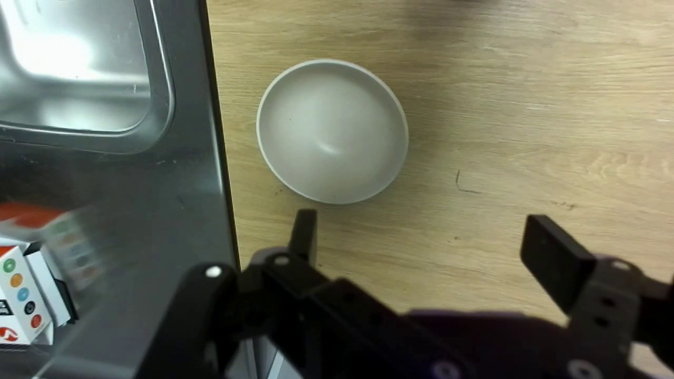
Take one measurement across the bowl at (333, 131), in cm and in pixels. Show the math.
Actual size ≈ 14.2 cm
Edges: (332, 59), (332, 203)
Size in pixels = 203 - 59 = 144 px
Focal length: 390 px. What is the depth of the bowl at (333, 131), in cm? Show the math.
Depth = focal length · actual size / size in pixels = 390 · 14.2 / 144 = 38.5 cm
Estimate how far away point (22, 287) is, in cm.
57.9
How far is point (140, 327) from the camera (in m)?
0.675
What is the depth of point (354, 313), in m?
0.086
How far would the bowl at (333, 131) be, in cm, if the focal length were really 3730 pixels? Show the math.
Depth = focal length · actual size / size in pixels = 3730 · 14.2 / 144 = 367.8 cm
